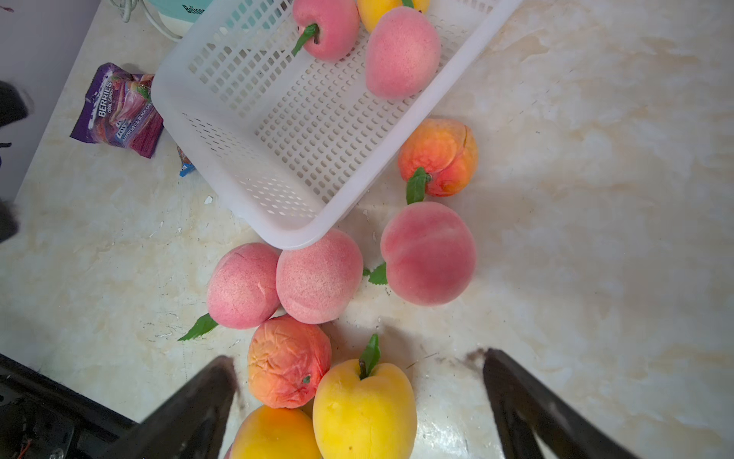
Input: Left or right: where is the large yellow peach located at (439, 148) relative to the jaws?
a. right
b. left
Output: a
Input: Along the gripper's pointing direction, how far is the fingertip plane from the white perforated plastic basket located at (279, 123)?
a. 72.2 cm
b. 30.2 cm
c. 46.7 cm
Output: b
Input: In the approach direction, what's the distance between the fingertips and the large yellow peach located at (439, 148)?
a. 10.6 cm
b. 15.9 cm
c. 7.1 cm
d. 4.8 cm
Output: b
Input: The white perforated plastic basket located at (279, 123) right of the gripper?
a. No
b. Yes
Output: a
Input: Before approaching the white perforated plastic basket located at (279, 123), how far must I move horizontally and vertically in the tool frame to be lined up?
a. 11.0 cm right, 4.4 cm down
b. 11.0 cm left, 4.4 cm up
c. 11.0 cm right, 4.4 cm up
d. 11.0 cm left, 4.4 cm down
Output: b
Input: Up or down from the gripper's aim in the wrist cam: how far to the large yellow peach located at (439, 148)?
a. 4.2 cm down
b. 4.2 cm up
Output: b
